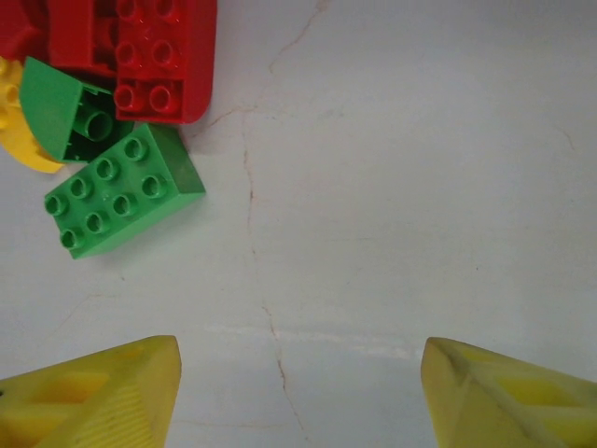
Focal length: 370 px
As a diptych made by cutting this image in two, which panel shows the long red lego located at [166, 39], left or right? left
If the robot clears objects from left to right in the image, which does it pick first, the long red lego located at [166, 39] or the green lego located at [69, 112]? the green lego
Which side of the image centre is crowded by the small green studded plastic brick located at [144, 179], right or left? left
Seen from the camera, to align the gripper with the small green studded plastic brick located at [144, 179], should I move the small green studded plastic brick located at [144, 179] left or right? right
